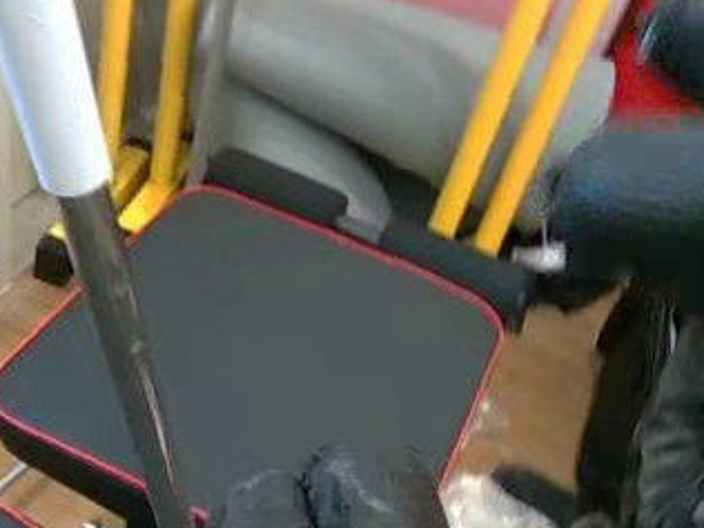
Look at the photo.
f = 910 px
<question>hey which is further back, the point at (72, 61) or the point at (94, 473)
Reply in plain English.</question>
<answer>The more distant is the point at (94, 473).</answer>
<question>depth from camera for the point at (43, 388)
Reply in plain English.</question>
<answer>Estimated at 54.2 cm.</answer>
<question>Which would the camera see as farther away: the point at (210, 3) or the point at (660, 431)? Reply in plain English.</question>
<answer>The point at (210, 3) is further away.</answer>
<question>For this image, determine the depth of the point at (685, 522). Reply in plain English.</question>
<answer>Around 95.1 cm.</answer>
<question>Quick one: depth of the point at (627, 435)? Reply in plain English.</question>
<answer>Estimated at 108.8 cm.</answer>
